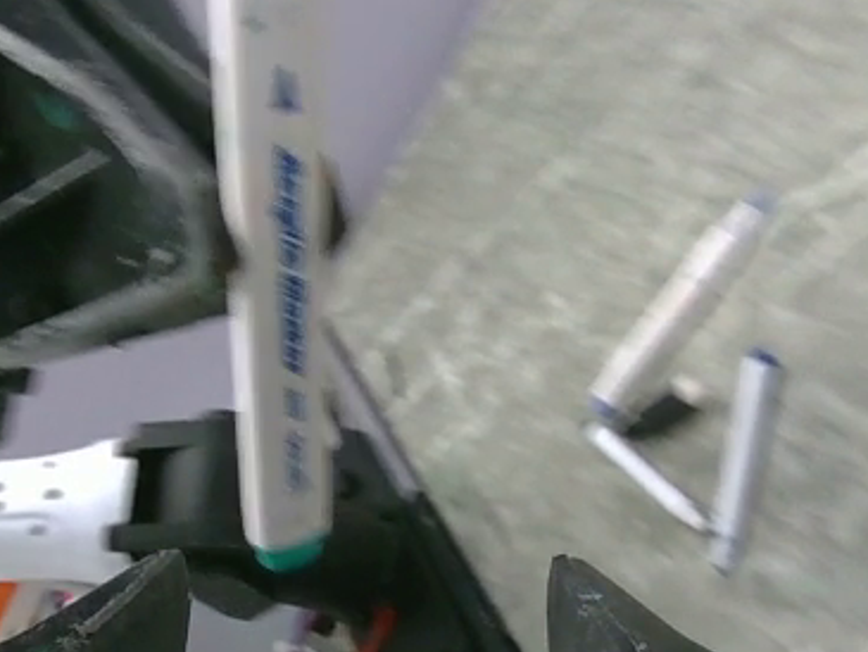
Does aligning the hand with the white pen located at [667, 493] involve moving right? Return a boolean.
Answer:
True
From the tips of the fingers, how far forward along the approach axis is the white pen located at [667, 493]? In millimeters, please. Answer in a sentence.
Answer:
The approach-axis offset between the TCP and the white pen located at [667, 493] is 148 millimeters.
